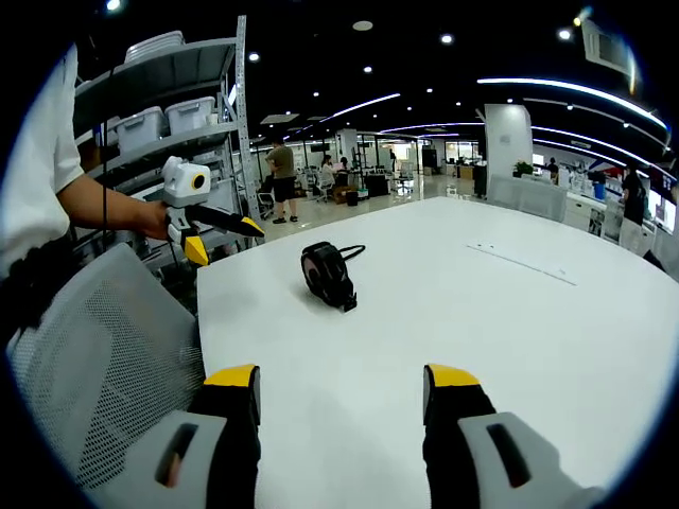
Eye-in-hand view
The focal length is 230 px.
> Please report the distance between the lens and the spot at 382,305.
The spot at 382,305 sits about 12.8 in away.
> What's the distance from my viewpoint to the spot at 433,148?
204.9 in from the camera.
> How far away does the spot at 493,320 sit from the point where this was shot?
Looks like 9.9 in.
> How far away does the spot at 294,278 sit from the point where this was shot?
Maybe 17.0 in.
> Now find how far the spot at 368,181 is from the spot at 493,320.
Close to 191.1 in.
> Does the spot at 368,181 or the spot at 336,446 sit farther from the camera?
The spot at 368,181.
